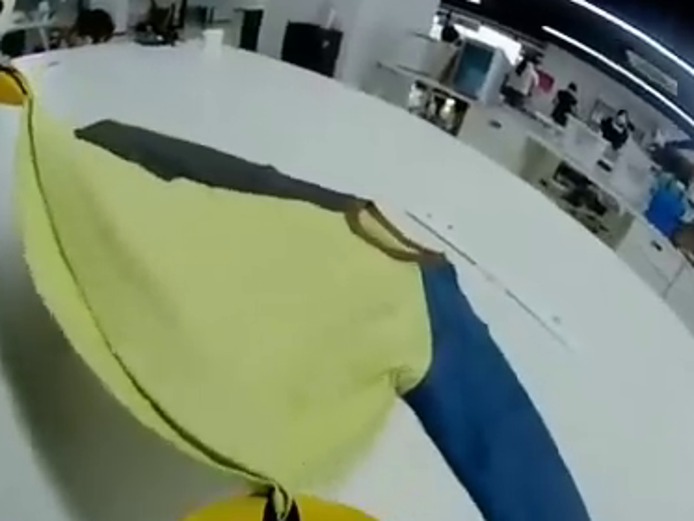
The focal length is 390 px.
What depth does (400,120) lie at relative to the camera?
1049 mm

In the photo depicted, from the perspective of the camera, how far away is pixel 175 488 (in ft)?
0.60

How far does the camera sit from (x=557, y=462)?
11.22 inches

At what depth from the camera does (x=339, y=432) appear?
25.0 cm

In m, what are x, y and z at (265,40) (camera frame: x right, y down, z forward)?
(-0.638, -2.024, 3.118)

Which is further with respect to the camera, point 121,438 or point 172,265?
point 172,265

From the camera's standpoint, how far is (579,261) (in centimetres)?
68.3

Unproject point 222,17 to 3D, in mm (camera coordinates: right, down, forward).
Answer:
(-1608, -3656, 4798)

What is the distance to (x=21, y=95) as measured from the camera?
0.22 meters

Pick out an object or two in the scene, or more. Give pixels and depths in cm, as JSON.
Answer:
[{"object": "grey sleeve", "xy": [188, 157], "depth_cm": 51.5}, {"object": "blue sleeve", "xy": [514, 464], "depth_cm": 27.0}]

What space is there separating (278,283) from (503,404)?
231 mm

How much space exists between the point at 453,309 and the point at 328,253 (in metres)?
0.14

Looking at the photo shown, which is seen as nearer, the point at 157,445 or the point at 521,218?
the point at 157,445

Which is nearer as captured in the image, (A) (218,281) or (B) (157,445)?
(B) (157,445)

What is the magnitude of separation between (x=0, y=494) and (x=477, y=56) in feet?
8.83

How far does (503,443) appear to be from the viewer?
28.4cm

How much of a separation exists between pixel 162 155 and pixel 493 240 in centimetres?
50.5

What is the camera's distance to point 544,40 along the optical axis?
17.709ft
